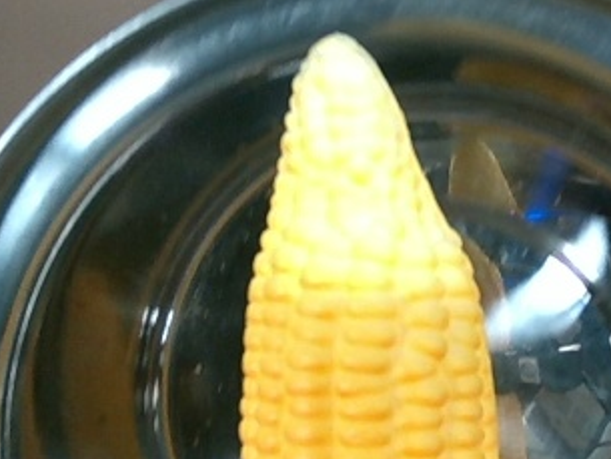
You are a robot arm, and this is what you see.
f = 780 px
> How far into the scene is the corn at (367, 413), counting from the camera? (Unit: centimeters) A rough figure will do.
11 cm.
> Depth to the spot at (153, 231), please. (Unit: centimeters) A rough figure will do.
21 cm.
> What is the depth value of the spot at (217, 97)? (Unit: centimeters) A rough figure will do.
18 cm.
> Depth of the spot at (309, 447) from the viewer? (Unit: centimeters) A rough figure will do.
11 cm.
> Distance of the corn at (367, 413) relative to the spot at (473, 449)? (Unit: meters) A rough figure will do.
0.02 m.
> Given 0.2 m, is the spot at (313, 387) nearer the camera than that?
Yes.
